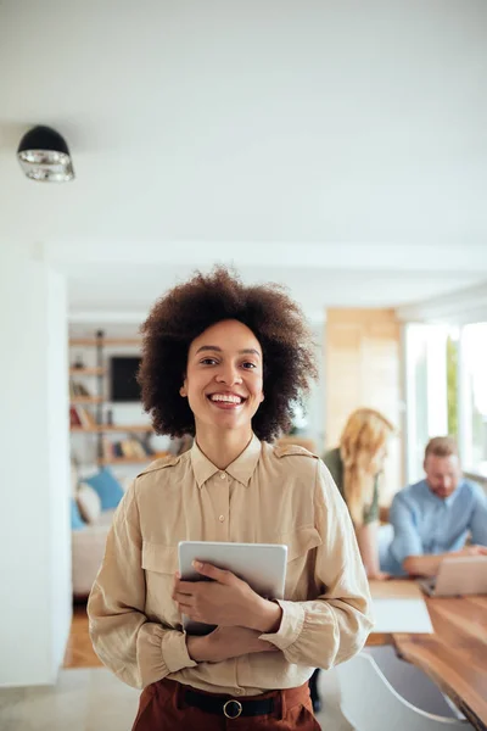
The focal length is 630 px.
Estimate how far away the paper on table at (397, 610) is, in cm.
218.6
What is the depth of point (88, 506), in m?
5.37
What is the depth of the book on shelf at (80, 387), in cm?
864.8
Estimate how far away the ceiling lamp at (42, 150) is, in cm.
181.6
